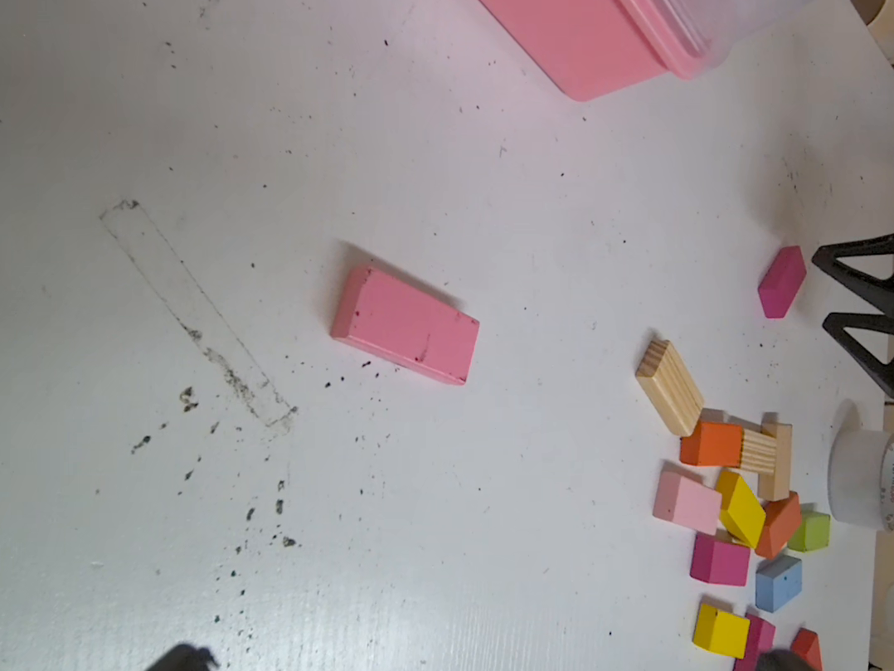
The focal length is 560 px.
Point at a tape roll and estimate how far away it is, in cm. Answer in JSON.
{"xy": [864, 481], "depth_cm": 54.6}
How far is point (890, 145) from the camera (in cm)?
68.3
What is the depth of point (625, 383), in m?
0.345
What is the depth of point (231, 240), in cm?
19.5
